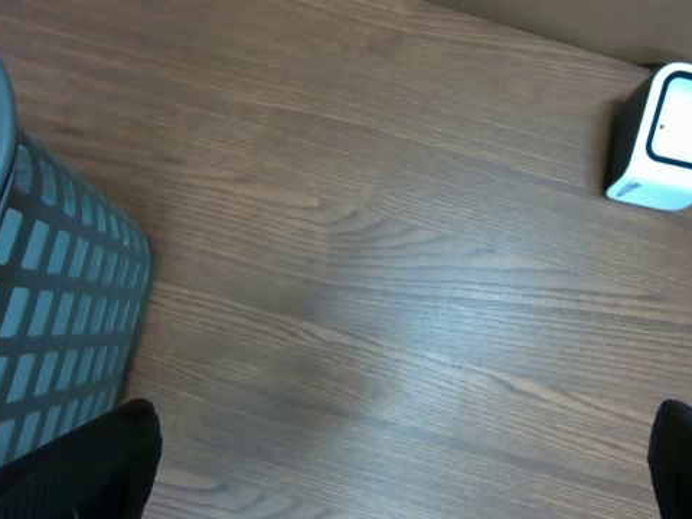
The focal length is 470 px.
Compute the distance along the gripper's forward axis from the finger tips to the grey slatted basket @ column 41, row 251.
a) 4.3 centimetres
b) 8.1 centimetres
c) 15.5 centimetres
c
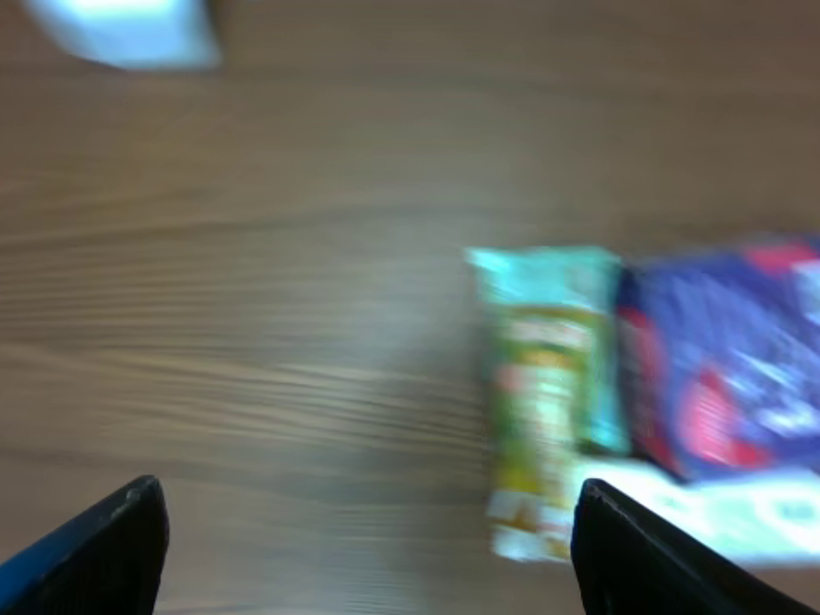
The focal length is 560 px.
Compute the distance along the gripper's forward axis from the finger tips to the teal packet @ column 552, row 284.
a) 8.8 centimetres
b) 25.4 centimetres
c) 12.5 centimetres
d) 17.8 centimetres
b
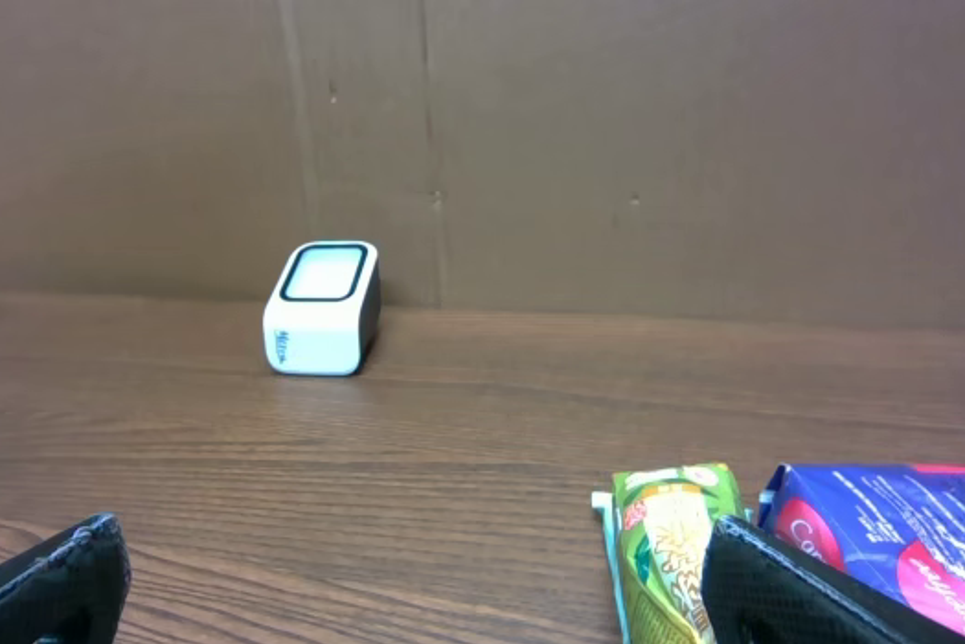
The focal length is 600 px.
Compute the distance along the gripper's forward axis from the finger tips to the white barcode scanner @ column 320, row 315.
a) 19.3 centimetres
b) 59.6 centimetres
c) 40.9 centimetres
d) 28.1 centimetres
c
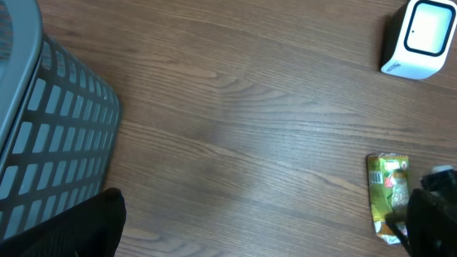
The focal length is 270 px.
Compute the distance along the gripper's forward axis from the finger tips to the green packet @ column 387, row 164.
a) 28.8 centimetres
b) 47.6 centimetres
a
